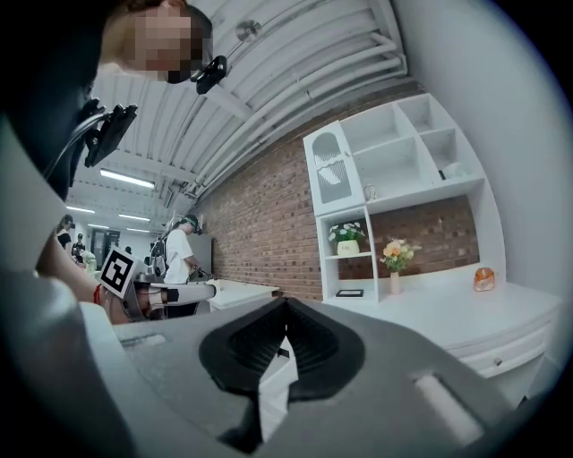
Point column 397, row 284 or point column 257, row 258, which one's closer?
Point column 397, row 284.
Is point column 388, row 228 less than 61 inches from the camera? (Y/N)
Y.
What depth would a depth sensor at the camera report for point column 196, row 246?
78.7 inches.
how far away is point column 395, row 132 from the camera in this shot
29.2 inches.
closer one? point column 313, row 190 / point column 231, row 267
Point column 313, row 190.
